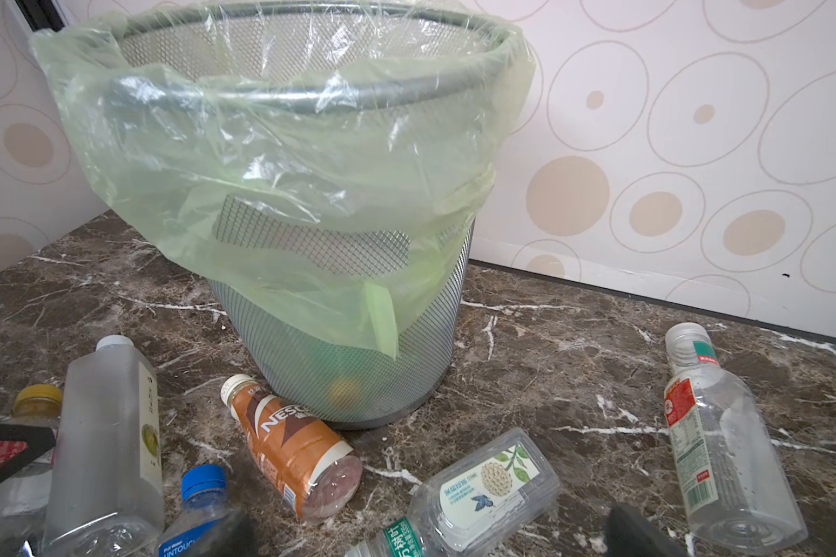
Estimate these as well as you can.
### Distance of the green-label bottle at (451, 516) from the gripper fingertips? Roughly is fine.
About 177 millimeters straight-line.

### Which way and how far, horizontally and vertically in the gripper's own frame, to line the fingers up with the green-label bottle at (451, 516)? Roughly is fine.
The gripper should go 17 millimeters to the right and 140 millimeters down.

